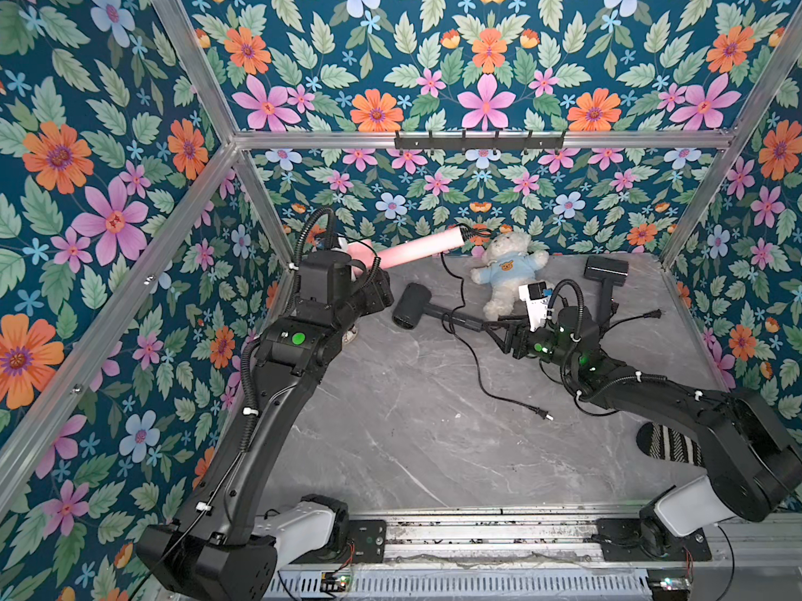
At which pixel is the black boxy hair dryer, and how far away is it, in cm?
(611, 271), 112.2 cm
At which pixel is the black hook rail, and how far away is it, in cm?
(463, 142), 94.2 cm
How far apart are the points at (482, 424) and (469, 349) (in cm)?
17.3
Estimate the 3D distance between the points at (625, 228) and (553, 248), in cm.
21.5
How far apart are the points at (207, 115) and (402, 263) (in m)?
0.611
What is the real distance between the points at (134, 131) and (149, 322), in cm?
34.0
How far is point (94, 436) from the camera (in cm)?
62.3
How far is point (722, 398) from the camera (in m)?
0.495
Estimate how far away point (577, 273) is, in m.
1.201
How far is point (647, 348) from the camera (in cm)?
102.9
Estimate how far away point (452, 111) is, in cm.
90.7
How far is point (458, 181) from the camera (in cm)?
106.2
